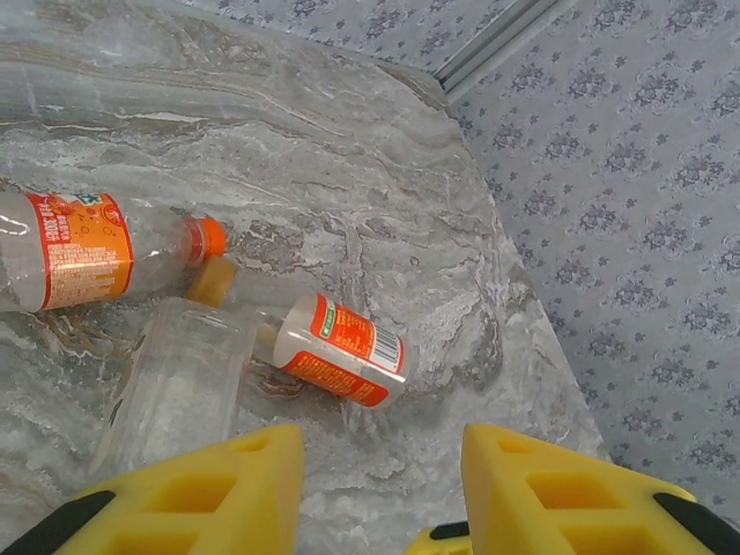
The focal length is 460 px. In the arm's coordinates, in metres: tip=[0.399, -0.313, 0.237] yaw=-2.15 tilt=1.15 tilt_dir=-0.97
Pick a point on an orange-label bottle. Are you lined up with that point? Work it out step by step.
Orange-label bottle: pixel (86, 239)
Where the gripper would land if lowered vertically: (111, 512)
Error right in the picture ≈ -0.058 m
Error up in the picture ≈ 0.115 m
Picture right, in the arm's axes = (cos(yaw), sin(yaw)) = (cos(-2.15), sin(-2.15)) = (-0.547, -0.837)
Picture up, in the arm's axes = (-sin(yaw), cos(yaw)) = (0.837, -0.547)
Move = error right * picture right + error up * picture up = -0.058 * (-0.547, -0.837) + 0.115 * (0.837, -0.547) = (0.128, -0.014) m
Target = tip + move = (0.399, -0.313) + (0.128, -0.014) = (0.527, -0.327) m
Distance to move = sqrt(0.128^2 + (-0.014)^2) = 0.129 m
Lined up (within 0.02 m)? 0.129 >= 0.02, so no
